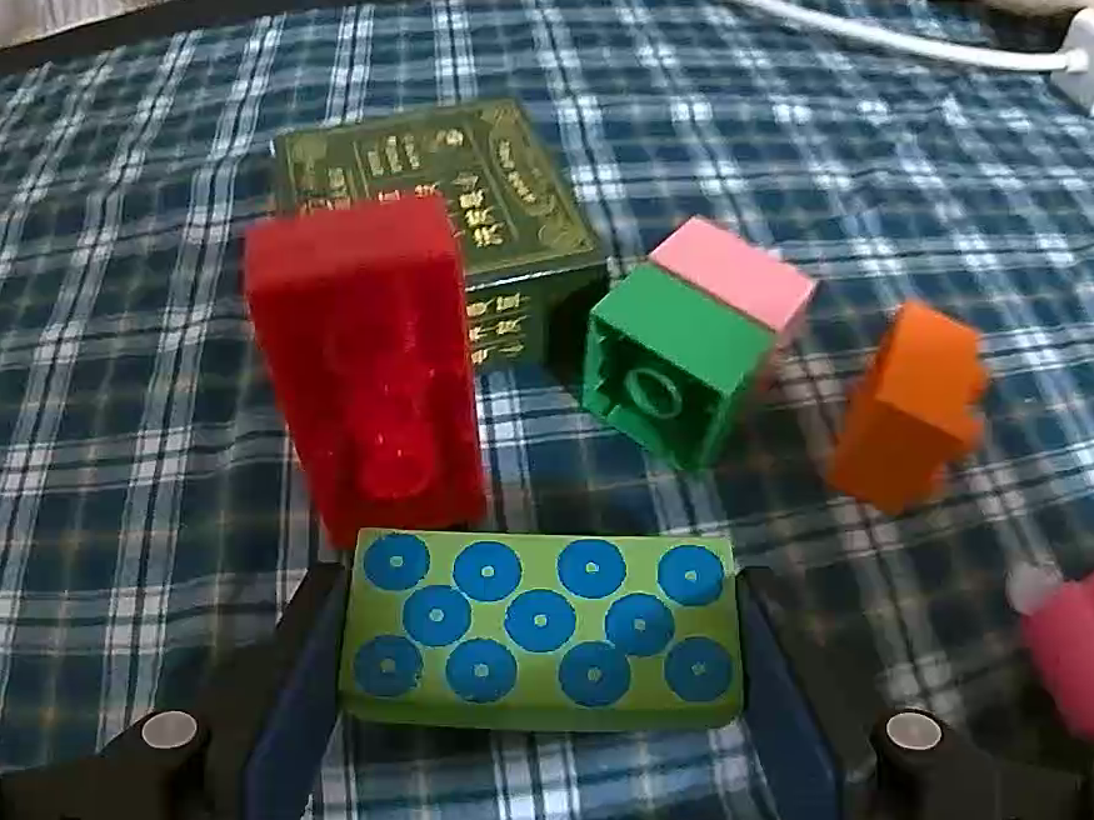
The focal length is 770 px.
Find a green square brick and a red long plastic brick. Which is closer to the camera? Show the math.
Green square brick: at (670, 361), depth: about 14.2 cm
Red long plastic brick: at (358, 294), depth: about 10.6 cm
Compare the depths: 10.6 < 14.2
Answer: red long plastic brick
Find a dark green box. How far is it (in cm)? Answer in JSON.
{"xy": [531, 255], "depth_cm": 15.7}
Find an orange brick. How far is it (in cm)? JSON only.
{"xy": [913, 418], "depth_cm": 13.4}
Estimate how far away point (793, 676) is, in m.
0.09
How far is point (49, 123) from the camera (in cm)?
25.0
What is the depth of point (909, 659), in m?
0.13
